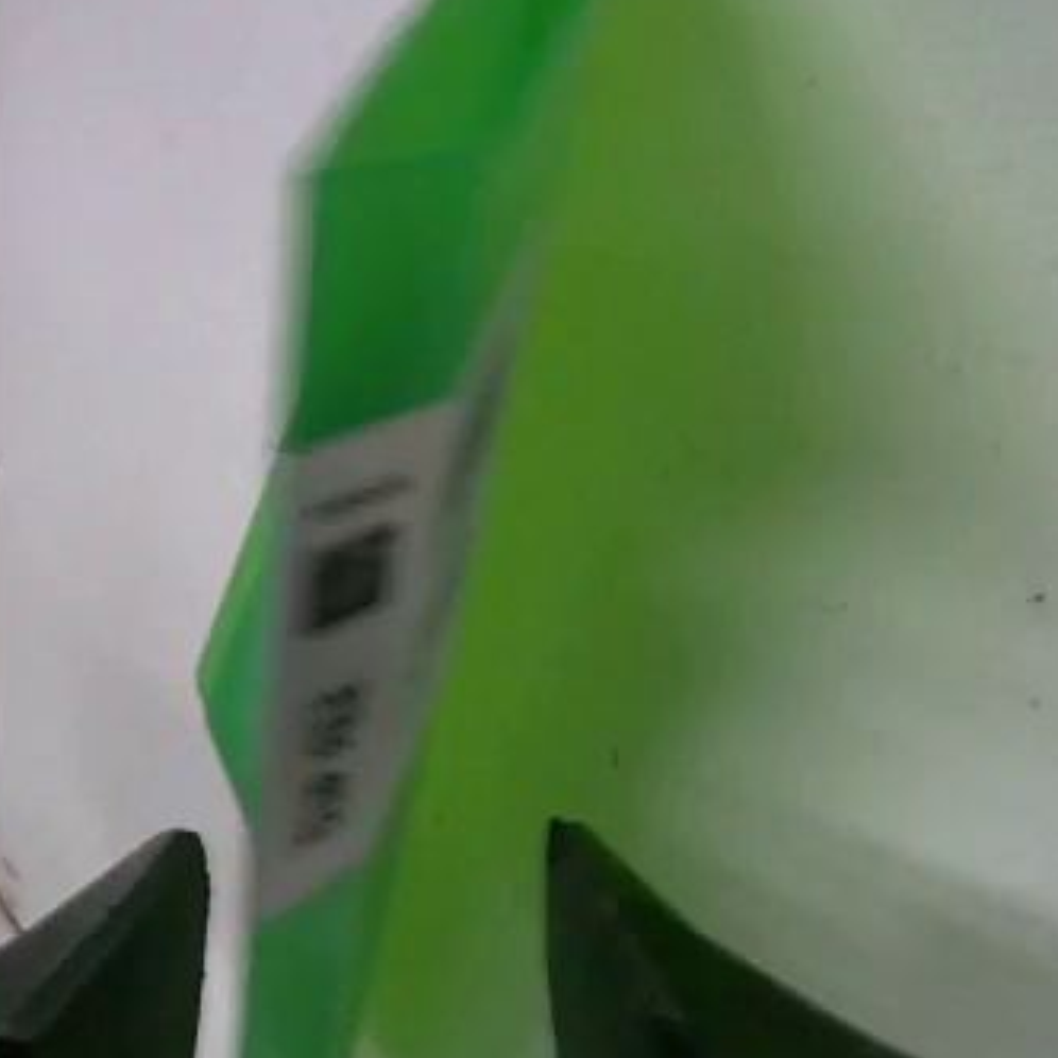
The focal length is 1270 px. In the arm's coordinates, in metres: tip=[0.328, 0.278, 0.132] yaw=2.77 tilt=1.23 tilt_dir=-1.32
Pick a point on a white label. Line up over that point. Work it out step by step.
White label: at (368, 664)
Spot straight below the gripper: (939, 801)
Gap right in the picture ≈ -0.028 m
Gap up in the picture ≈ 0.022 m
Picture right, in the arm's axes = (cos(yaw), sin(yaw)) = (cos(2.77), sin(2.77)) = (-0.932, 0.363)
Picture up, in the arm's axes = (-sin(yaw), cos(yaw)) = (-0.363, -0.932)
Move = gap right × picture right + gap up × picture up = -0.028 × (-0.932, 0.363) + 0.022 × (-0.363, -0.932) = (0.018, -0.031) m
New position = tip + move = (0.328, 0.278) + (0.018, -0.031) = (0.346, 0.247) m
Distance to move = √(0.018² + (-0.031)²) = 0.036 m
Lined up already (within 0.02 m)? 0.036 ≥ 0.02, so no
